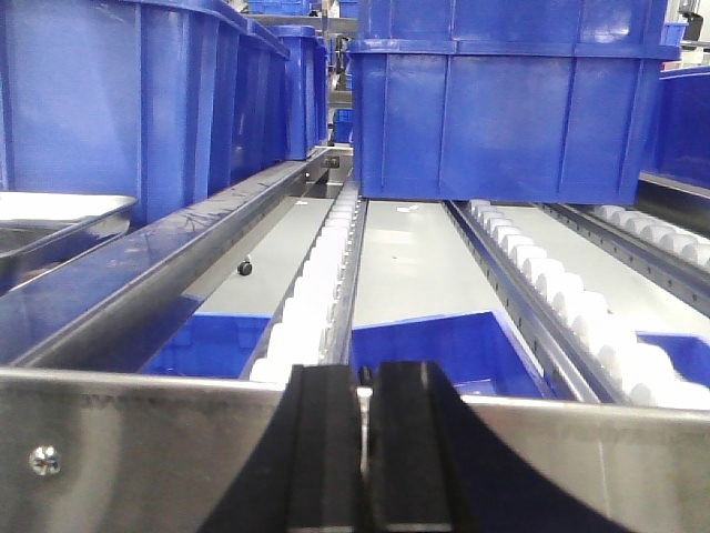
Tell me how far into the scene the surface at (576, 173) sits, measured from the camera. about 635 millimetres
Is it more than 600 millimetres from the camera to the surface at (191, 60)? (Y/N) N
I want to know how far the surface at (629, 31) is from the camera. about 588 millimetres
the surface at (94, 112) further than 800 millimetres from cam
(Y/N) N
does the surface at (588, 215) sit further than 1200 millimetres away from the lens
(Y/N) N
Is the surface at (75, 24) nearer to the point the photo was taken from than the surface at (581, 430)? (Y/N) N
